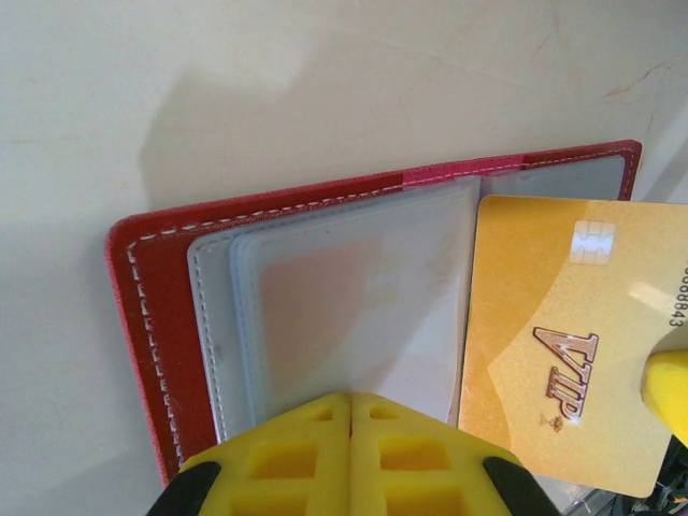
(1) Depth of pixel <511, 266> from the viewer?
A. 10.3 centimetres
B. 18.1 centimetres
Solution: A
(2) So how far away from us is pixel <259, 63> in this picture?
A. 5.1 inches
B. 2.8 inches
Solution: B
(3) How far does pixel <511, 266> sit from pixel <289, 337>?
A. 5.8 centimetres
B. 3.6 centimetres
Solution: A
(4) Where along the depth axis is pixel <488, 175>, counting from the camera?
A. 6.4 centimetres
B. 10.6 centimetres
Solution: B
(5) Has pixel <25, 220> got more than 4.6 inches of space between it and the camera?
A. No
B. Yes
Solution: A
